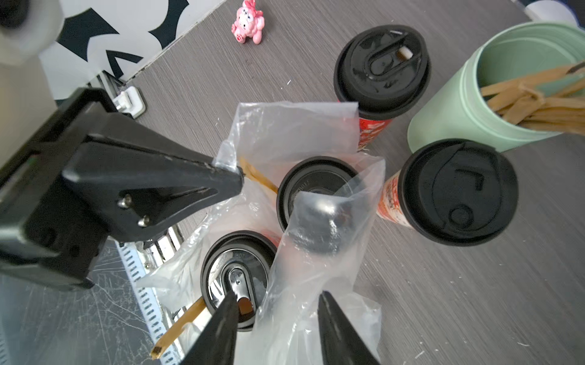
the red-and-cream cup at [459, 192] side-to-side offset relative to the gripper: 14.2 cm right.
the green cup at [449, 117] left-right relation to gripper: Right.
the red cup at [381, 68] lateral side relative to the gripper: Right.
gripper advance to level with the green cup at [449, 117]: 18.1 cm.
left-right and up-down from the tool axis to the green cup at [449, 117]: 19.1 cm right, 4.7 cm up.
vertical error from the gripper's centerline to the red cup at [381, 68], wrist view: 9.3 cm up.
